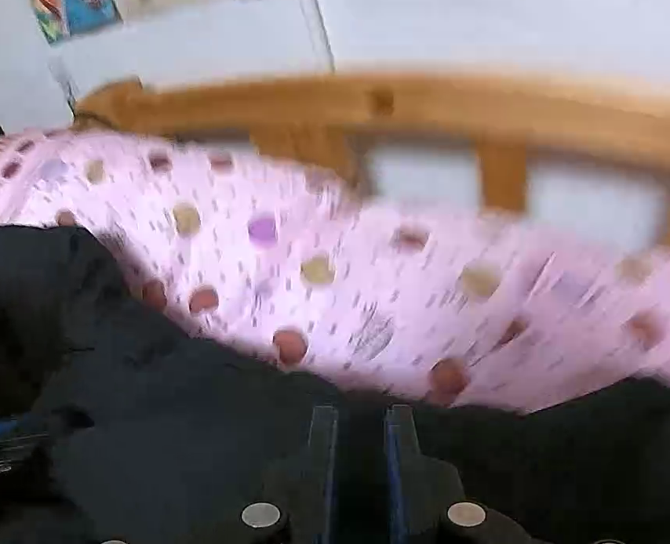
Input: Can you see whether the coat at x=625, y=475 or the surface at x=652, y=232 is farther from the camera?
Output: Probably the surface at x=652, y=232.
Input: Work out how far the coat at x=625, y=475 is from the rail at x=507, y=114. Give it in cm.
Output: Somewhere around 31.9cm.
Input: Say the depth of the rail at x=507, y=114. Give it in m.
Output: It's roughly 0.371m from the lens.
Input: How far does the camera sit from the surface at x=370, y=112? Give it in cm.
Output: Depth: 43.8cm.
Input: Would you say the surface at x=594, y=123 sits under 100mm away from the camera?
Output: no
